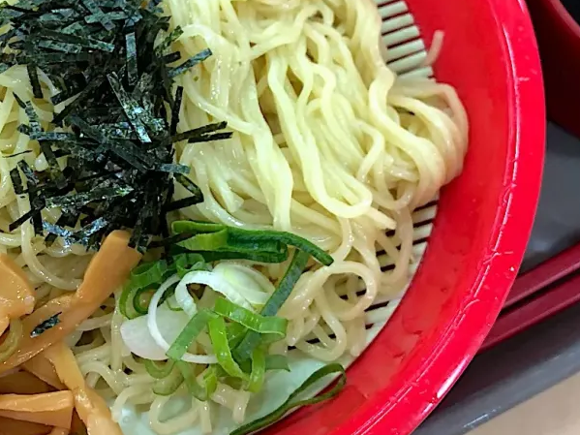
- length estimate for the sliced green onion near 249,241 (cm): 4.4
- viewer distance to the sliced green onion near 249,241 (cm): 34.9
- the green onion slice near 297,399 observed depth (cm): 34.7
